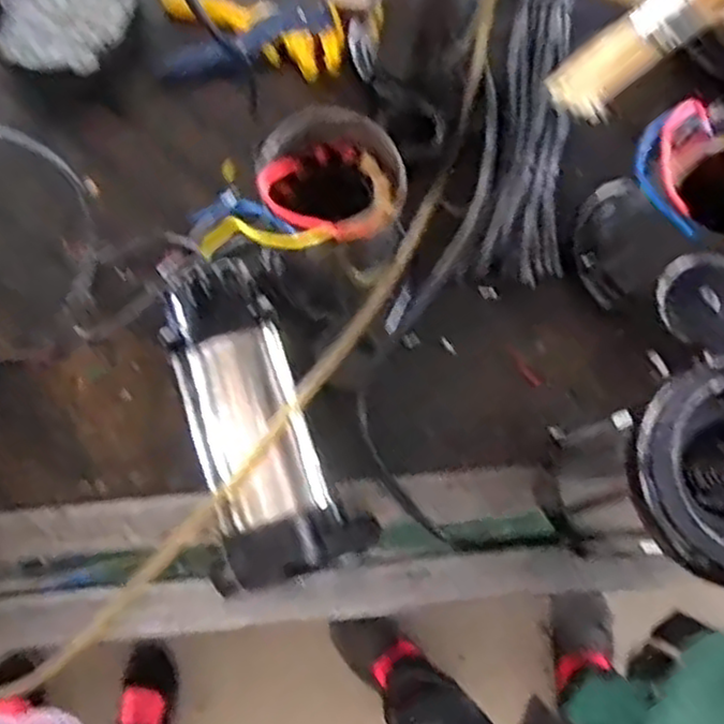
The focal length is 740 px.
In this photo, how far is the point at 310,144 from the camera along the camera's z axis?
0.507m

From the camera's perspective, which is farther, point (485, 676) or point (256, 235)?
point (485, 676)

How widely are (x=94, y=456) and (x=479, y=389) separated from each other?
322 millimetres

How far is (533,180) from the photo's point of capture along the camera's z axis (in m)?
0.612

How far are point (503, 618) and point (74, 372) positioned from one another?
3.417 ft

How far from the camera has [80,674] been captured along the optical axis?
1.288 m

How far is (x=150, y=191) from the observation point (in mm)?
660

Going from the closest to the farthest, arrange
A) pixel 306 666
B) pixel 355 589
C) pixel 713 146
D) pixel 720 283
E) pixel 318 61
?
pixel 720 283, pixel 713 146, pixel 355 589, pixel 318 61, pixel 306 666

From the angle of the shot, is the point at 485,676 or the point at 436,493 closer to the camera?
the point at 436,493

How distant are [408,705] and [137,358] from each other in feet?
2.509

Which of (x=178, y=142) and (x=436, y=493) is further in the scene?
(x=178, y=142)

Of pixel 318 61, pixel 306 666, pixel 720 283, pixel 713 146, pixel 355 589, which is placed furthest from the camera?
pixel 306 666

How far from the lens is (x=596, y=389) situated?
0.629 metres

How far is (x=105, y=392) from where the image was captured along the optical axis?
606mm

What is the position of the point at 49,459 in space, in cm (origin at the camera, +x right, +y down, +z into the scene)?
(-25.3, 7.9, 59.3)

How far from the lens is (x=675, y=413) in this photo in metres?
0.389

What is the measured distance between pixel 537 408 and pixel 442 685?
68.2cm

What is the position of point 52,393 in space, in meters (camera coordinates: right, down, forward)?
(-0.256, 0.026, 0.602)

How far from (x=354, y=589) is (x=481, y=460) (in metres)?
0.145

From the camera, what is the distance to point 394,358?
2.008 ft

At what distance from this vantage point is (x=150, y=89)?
0.682 metres

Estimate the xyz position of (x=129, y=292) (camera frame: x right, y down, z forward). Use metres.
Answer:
(-0.197, -0.059, 0.616)

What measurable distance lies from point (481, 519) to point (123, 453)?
0.295 m
